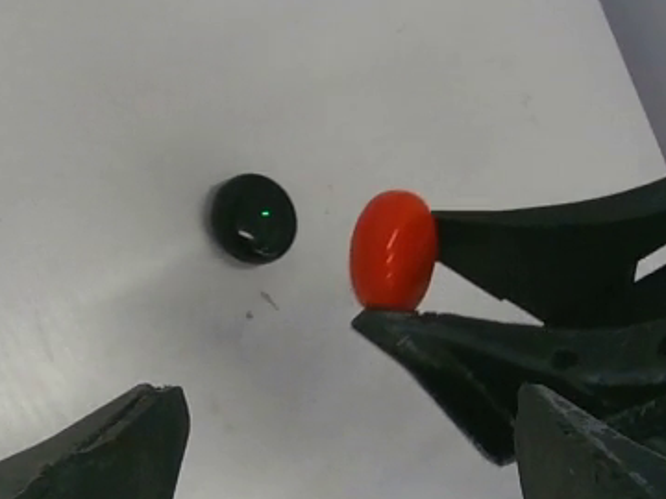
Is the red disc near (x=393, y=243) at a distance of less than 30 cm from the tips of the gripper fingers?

Yep

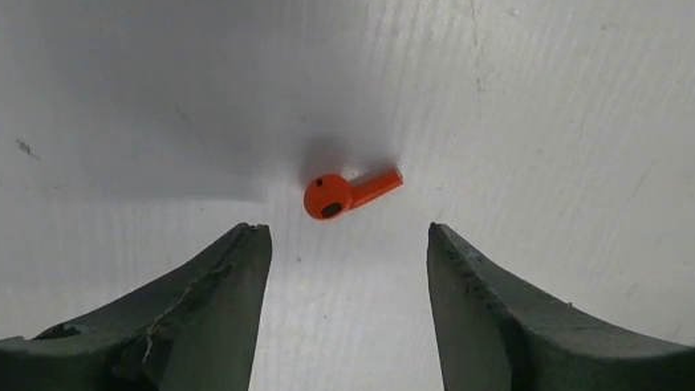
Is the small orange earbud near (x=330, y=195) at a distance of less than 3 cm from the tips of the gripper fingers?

Yep

